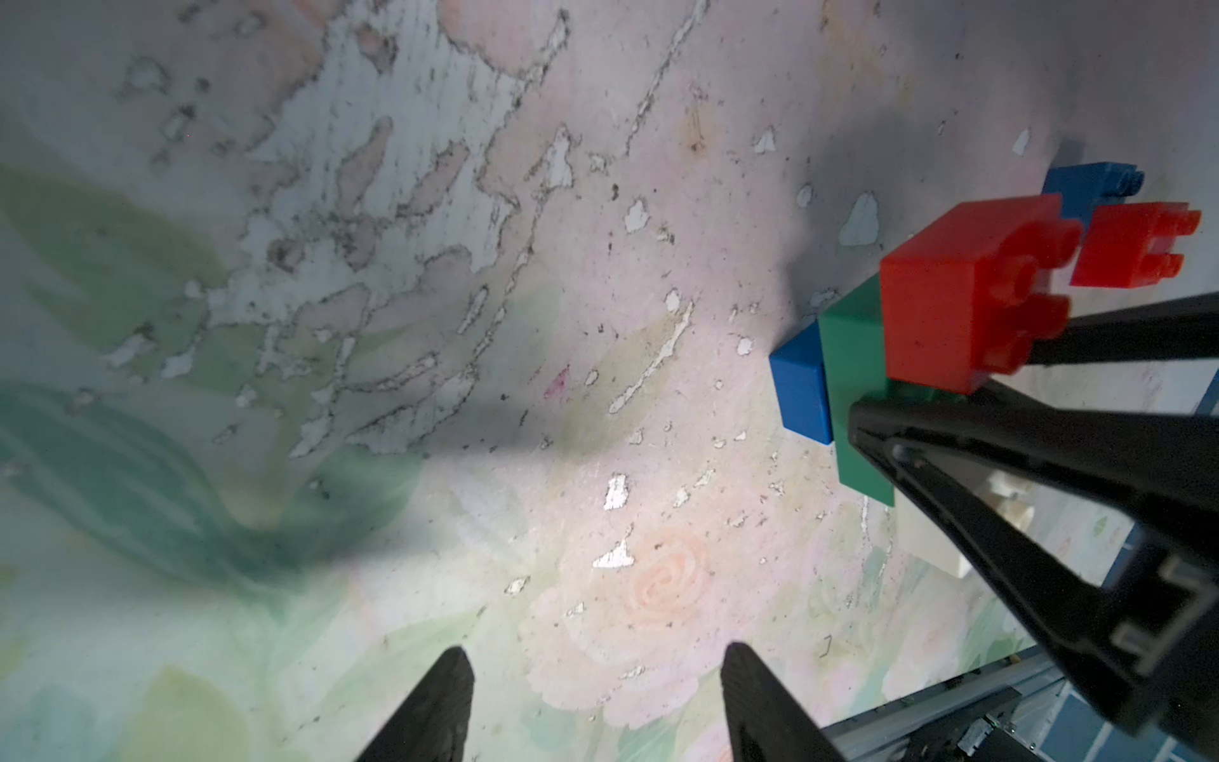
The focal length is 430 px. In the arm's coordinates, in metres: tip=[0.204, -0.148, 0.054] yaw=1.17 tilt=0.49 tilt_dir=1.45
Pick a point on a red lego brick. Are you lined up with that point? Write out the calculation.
Red lego brick: at (967, 305)
Where the gripper would land: (533, 541)
Error right in the image ≈ 0.077 m
Error up in the image ≈ 0.069 m
Image right, in the arm's axes = (cos(yaw), sin(yaw)) = (cos(1.17), sin(1.17)) = (0.390, 0.921)
Image up, in the arm's axes = (-sin(yaw), cos(yaw)) = (-0.921, 0.390)
Move = error right · image right + error up · image up = 0.077 · (0.390, 0.921) + 0.069 · (-0.921, 0.390) = (-0.034, 0.098) m
Target = tip + move = (0.204, -0.148) + (-0.034, 0.098) = (0.170, -0.050) m
Length of the move = √((-0.034)² + 0.098²) = 0.104 m
Lined up (within 0.02 m)? 0.104 ≥ 0.02, so no
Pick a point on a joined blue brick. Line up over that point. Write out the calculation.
Joined blue brick: at (797, 363)
Where the gripper would land: (533, 541)
Error right in the image ≈ 0.089 m
Error up in the image ≈ 0.045 m
Image right, in the arm's axes = (cos(yaw), sin(yaw)) = (cos(1.17), sin(1.17)) = (0.390, 0.921)
Image up, in the arm's axes = (-sin(yaw), cos(yaw)) = (-0.921, 0.390)
Move = error right · image right + error up · image up = 0.089 · (0.390, 0.921) + 0.045 · (-0.921, 0.390) = (-0.007, 0.100) m
Target = tip + move = (0.204, -0.148) + (-0.007, 0.100) = (0.197, -0.048) m
Length of the move = √((-0.007)² + 0.100²) = 0.100 m
Already lined up (within 0.02 m)? 0.100 ≥ 0.02, so no
